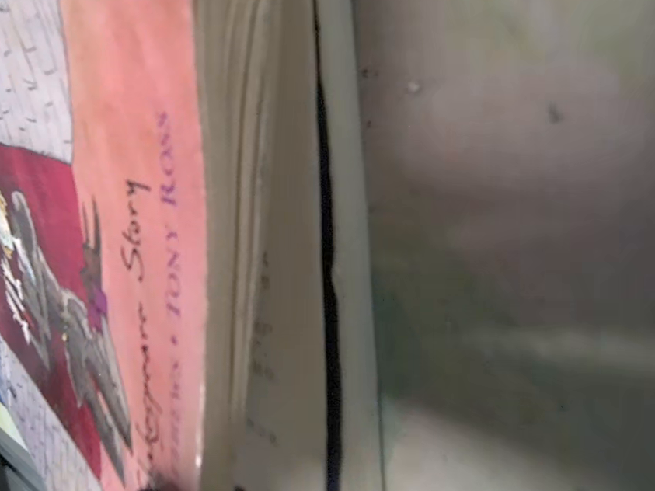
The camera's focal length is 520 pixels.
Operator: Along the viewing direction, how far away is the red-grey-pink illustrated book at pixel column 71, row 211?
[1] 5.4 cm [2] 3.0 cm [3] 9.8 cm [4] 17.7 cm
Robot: 3
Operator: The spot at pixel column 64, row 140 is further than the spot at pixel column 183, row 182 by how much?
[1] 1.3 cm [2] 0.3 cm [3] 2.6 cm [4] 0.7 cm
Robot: 3
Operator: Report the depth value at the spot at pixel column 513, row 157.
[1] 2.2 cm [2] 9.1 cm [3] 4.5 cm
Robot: 2
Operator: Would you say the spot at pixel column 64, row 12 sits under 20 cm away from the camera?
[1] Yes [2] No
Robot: 1
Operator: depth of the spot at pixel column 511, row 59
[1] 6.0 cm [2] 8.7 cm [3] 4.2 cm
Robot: 2
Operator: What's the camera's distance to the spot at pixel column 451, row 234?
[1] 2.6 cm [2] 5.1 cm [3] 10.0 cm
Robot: 3
